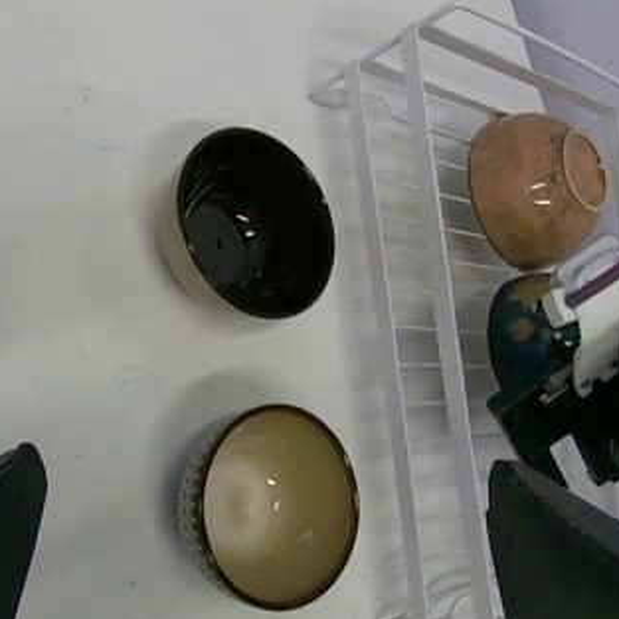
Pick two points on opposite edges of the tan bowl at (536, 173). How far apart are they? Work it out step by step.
True size ~ 11.2 cm
Opposite edges: (473, 206), (604, 168)
Size in the image = sqrt((604 - 473)**2 + (206 - 168)**2) = 136 px
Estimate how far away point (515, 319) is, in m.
0.563
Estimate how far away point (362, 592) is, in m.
0.533
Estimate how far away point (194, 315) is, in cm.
47.8
